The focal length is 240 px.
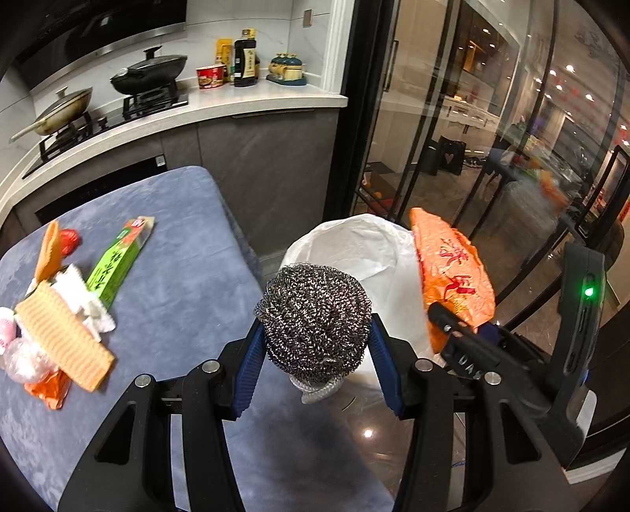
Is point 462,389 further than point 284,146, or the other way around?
point 284,146

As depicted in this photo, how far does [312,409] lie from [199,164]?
2.504ft

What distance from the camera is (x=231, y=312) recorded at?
0.821 feet

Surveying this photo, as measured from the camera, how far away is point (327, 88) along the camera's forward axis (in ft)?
2.53

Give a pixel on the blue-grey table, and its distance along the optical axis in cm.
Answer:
(177, 283), 26.2 cm

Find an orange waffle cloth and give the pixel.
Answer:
(63,338)

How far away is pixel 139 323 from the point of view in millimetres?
217

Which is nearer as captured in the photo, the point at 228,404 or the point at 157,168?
the point at 228,404

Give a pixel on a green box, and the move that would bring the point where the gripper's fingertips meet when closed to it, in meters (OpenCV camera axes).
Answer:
(116, 264), offset (-0.254, -0.024, 0.101)

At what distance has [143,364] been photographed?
0.620 ft

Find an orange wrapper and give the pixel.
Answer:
(47, 390)

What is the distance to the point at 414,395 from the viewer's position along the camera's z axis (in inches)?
2.47

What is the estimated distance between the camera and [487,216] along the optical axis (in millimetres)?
487

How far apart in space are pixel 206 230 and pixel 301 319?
280 mm

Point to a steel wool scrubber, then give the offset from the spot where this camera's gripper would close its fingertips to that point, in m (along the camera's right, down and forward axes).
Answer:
[315,315], offset (0.000, -0.010, -0.030)

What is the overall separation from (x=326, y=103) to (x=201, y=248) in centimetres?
69.3

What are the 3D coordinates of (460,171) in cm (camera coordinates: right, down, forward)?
(37.7, -21.8, 52.1)

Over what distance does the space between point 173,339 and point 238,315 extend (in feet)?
0.26

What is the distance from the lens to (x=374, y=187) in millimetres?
866

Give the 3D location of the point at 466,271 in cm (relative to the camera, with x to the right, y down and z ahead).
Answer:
(13.5, 1.4, 18.7)

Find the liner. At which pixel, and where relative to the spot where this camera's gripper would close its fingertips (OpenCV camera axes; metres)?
(366, 248), offset (0.086, -0.048, 0.273)

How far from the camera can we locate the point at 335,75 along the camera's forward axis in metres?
0.71

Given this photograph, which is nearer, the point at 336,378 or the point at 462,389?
the point at 462,389
